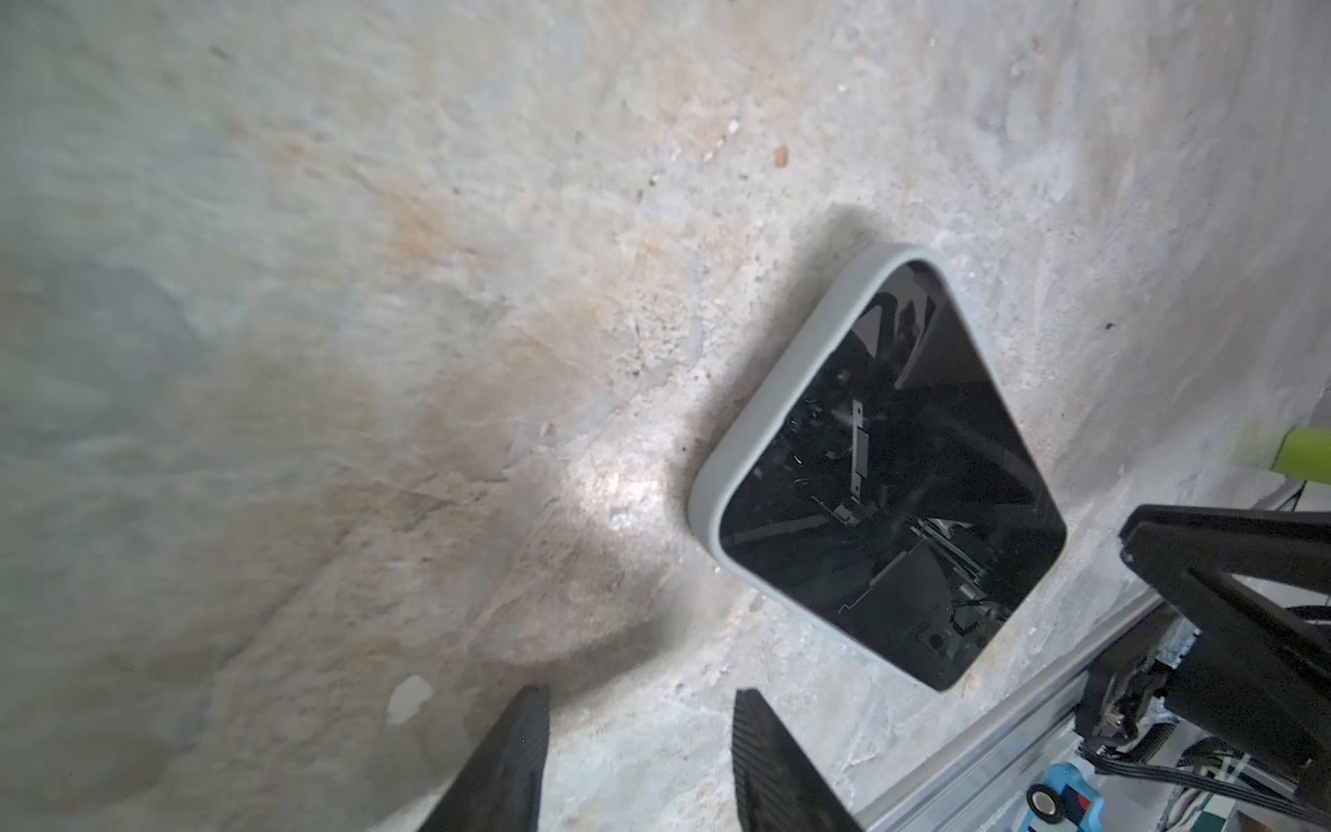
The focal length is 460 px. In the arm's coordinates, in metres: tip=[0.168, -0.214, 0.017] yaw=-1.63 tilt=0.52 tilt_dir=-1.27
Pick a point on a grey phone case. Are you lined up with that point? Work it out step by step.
Grey phone case: pixel (764, 403)
Going straight down, the gripper lands at: (611, 671)
Gap right in the picture ≈ 0.033 m
Gap up in the picture ≈ 0.055 m
Picture right, in the arm's axes = (cos(yaw), sin(yaw)) = (cos(-1.63), sin(-1.63)) = (-0.059, -0.998)
Picture up, in the arm's axes = (-sin(yaw), cos(yaw)) = (0.998, -0.059)
Move = gap right × picture right + gap up × picture up = 0.033 × (-0.059, -0.998) + 0.055 × (0.998, -0.059) = (0.053, -0.036) m
New position = tip + move = (0.168, -0.214) + (0.053, -0.036) = (0.221, -0.250) m
Distance to move = √(0.053² + (-0.036)²) = 0.064 m
Lined up (within 0.02 m)? 0.064 ≥ 0.02, so no
